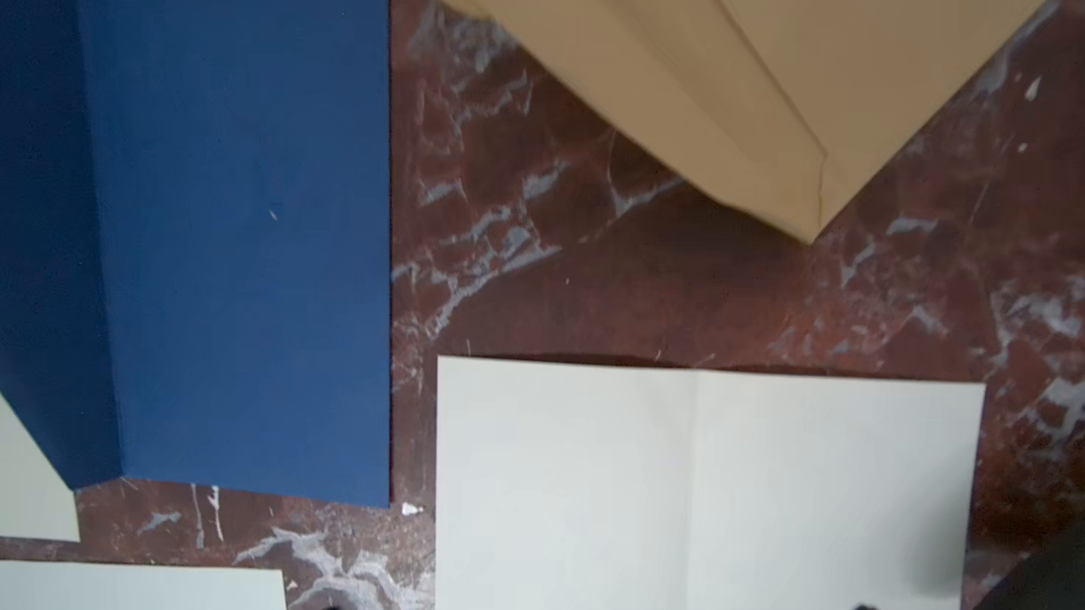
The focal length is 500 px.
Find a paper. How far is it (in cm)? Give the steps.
Pixel: (673, 522)
Opposite edges: (436, 570), (958, 594)
Size in pixels = √((958 - 436)² + (594 - 570)²) = 523 px
Physical size ≈ 18.8 cm
Depth = focal length · physical size / size in pixels = 500 · 18.8 / 523 = 18.0 cm
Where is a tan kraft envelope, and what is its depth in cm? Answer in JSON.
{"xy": [767, 34], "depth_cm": 15.2}
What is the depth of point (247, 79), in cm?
17.0
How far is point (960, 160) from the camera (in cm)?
15.5
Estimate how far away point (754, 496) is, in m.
0.174
